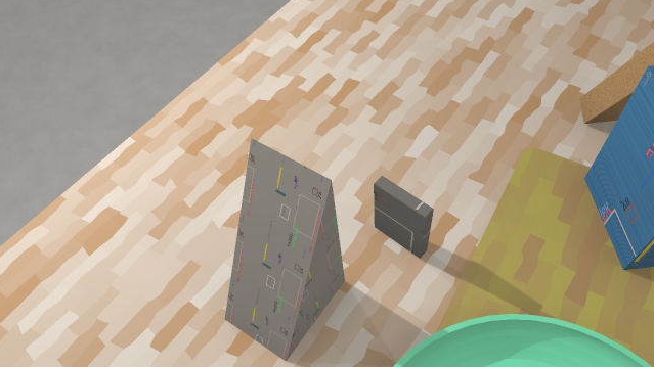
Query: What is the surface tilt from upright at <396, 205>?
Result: 1 deg
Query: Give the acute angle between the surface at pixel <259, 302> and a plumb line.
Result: 30 deg
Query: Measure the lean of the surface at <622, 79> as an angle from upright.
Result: 0 deg
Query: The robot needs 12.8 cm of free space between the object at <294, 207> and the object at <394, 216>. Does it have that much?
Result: No
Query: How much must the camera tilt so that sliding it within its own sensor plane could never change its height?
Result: 36 deg
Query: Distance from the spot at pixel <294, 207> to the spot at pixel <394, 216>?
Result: 12.2 cm
